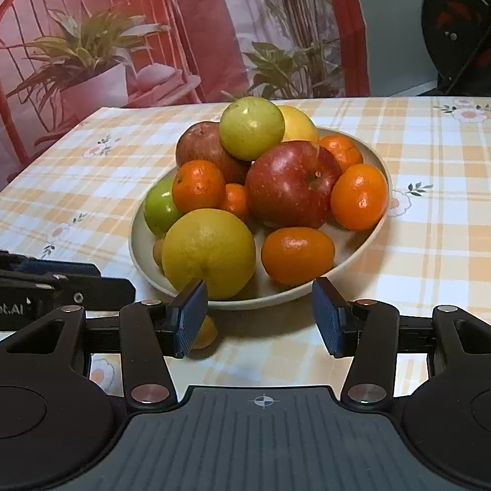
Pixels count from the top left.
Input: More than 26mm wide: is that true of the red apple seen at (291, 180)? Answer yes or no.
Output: yes
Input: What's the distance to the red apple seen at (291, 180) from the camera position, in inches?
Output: Estimated at 8.8in.
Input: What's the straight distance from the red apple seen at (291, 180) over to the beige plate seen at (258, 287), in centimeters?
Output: 6.9cm
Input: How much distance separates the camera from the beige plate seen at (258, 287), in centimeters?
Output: It's about 22.6cm away.
